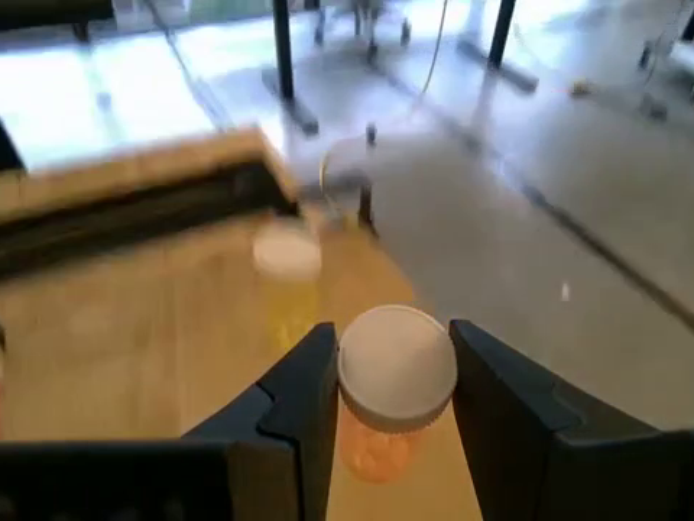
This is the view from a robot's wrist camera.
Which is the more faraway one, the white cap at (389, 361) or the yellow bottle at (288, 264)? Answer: The yellow bottle.
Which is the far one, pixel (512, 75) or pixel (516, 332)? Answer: Pixel (512, 75).
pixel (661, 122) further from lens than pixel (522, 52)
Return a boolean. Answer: False
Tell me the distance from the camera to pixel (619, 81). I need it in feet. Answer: Roughly 9 ft.
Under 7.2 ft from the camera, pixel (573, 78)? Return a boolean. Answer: False
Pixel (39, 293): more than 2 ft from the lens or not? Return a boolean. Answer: False
